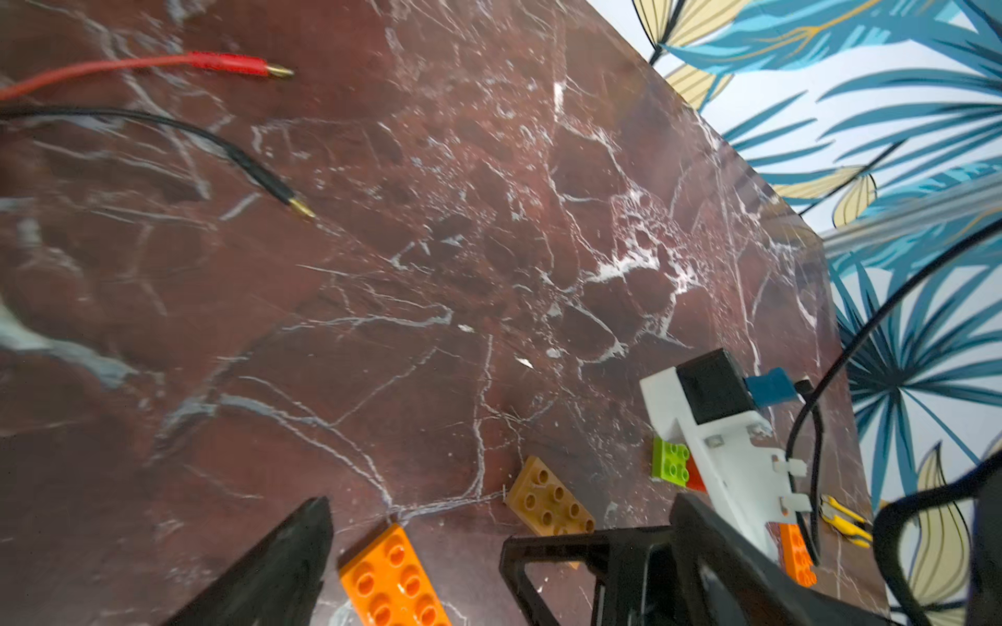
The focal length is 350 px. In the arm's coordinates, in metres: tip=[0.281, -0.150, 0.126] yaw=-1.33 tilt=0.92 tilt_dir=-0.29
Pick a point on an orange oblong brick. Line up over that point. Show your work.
Orange oblong brick: pixel (393, 577)
Where the gripper would land: (381, 469)
Offset right in the picture ≈ 0.006 m
Offset up in the picture ≈ -0.045 m
Picture right, in the arm's axes = (cos(yaw), sin(yaw)) = (cos(-1.33), sin(-1.33)) = (0.238, -0.971)
Picture up, in the arm's axes = (-sin(yaw), cos(yaw)) = (0.971, 0.238)
Move = offset right × picture right + offset up × picture up = 0.006 × (0.238, -0.971) + (-0.045) × (0.971, 0.238) = (-0.042, -0.017) m
Goal = tip + move = (0.281, -0.150) + (-0.042, -0.017) = (0.239, -0.167) m
Length of the move = √((-0.042)² + (-0.017)²) = 0.045 m
Already lined up (within 0.02 m)? 0.045 ≥ 0.02, so no
